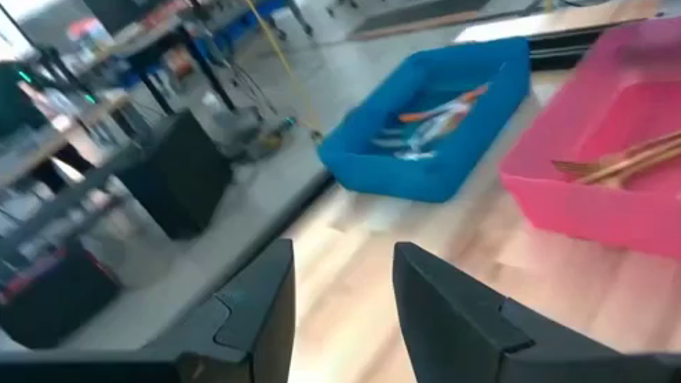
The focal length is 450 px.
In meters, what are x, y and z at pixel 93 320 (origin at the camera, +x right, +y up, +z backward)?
(-1.366, -0.712, -2.359)

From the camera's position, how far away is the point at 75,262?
2.245m

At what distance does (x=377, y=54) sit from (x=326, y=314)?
3412mm

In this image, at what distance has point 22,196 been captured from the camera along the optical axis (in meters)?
2.842

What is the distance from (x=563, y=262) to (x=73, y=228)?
9.824 ft

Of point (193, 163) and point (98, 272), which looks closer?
point (98, 272)

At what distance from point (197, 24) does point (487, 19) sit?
210.2cm

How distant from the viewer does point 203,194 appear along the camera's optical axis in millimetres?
2632

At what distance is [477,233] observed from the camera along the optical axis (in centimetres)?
43.9

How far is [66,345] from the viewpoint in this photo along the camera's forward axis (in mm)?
2280

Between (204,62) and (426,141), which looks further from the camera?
(204,62)

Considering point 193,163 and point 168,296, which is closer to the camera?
point 168,296

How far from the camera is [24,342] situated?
2178mm

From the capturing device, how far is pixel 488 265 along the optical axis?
1.326ft

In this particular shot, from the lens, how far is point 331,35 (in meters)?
4.688

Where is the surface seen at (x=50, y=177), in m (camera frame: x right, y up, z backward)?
(-1.945, 0.096, -2.822)

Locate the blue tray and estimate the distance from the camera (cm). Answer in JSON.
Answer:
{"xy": [411, 166], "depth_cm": 47.1}

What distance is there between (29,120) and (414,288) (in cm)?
318.9
